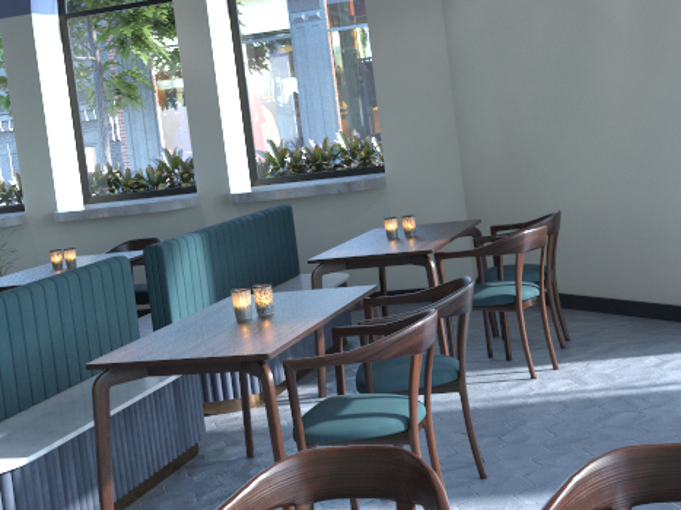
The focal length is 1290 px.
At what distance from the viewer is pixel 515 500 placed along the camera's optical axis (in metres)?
4.94

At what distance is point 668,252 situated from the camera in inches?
317

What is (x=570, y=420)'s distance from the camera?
6.02 meters

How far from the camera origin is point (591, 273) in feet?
28.7

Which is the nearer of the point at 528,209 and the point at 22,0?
the point at 528,209

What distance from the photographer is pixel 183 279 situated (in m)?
7.04

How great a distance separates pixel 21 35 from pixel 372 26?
3072 mm

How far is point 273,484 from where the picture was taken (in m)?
2.85

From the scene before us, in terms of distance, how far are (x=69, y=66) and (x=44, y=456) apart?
23.0ft

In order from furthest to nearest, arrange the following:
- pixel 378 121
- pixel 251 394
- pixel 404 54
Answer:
pixel 378 121 → pixel 404 54 → pixel 251 394

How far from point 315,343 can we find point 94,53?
16.6ft

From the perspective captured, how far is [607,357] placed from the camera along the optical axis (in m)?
7.27

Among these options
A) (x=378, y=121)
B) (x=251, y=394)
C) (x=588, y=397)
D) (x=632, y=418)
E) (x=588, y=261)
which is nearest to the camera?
(x=632, y=418)

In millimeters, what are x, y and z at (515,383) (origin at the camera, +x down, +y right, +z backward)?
(674, 914, -6884)

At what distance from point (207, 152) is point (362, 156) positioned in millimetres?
1265

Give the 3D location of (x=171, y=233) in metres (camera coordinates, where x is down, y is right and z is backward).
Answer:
(-0.17, -1.40, -10.62)

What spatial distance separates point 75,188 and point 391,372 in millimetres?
6616

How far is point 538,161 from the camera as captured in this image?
29.6 feet

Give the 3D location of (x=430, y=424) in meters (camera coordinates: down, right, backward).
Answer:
(0.61, 0.32, -4.71)

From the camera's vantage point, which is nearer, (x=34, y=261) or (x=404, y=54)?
(x=404, y=54)

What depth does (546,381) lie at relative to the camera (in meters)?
6.87

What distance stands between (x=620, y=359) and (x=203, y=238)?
2.41m

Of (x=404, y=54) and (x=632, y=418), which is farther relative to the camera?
(x=404, y=54)
